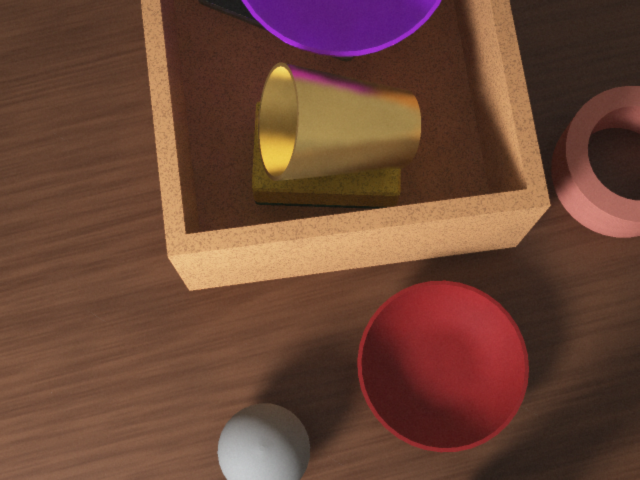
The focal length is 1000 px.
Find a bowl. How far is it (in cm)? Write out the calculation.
Position in the image: (443, 366)
Endpoints: (358, 366), (528, 366)
Apparent size = 528 - 358 = 170 px
True size ≈ 12.6 cm
Distance = focal length × true size / apparent size = 1000 × 12.6 / 170 = 74.1 cm
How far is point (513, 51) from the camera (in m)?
0.700
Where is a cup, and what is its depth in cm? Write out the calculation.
Position in the image: (333, 124)
Endpoints: (258, 121), (420, 121)
Apparent size = 420 - 258 = 162 px
True size ≈ 12.0 cm
Distance = focal length × true size / apparent size = 1000 × 12.0 / 162 = 74.1 cm
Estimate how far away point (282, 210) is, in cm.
79.3
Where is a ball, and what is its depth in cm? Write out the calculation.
Position in the image: (264, 445)
Endpoints: (219, 441), (308, 441)
Apparent size = 308 - 219 = 89 px
True size ≈ 6.3 cm
Distance = focal length × true size / apparent size = 1000 × 6.3 / 89 = 70.8 cm
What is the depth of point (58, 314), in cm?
77.5
